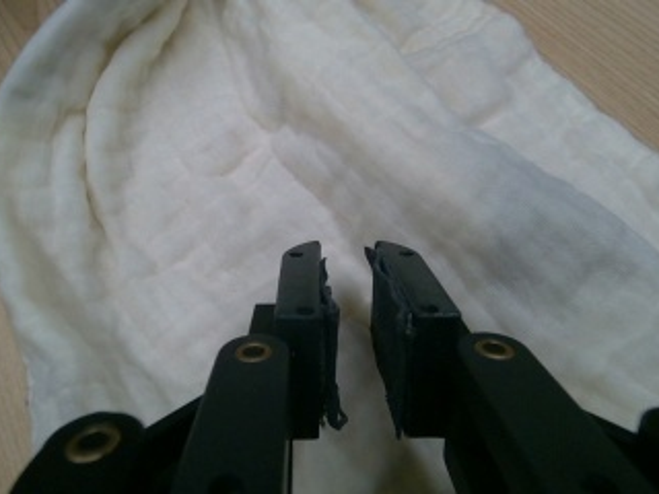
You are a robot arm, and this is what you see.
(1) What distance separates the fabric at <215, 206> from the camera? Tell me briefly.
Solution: The estimated depth of the fabric at <215, 206> from the camera is 0.130 m.
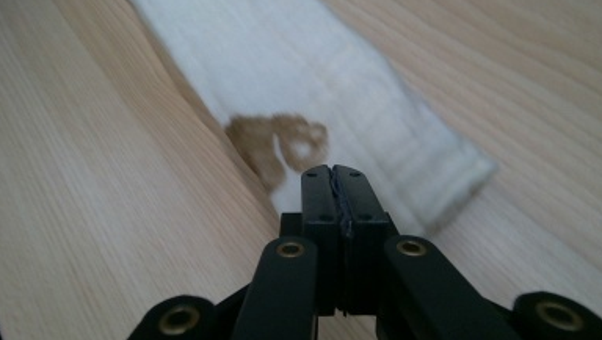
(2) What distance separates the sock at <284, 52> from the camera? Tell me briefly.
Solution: The estimated depth of the sock at <284, 52> from the camera is 0.164 m.
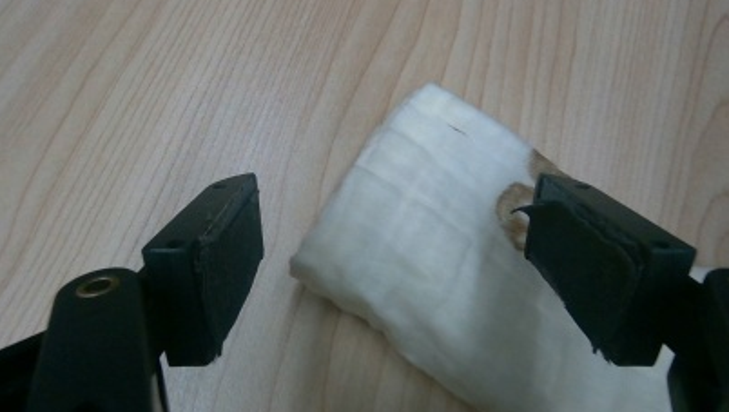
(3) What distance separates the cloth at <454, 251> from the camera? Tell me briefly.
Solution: The estimated depth of the cloth at <454, 251> from the camera is 0.123 m.
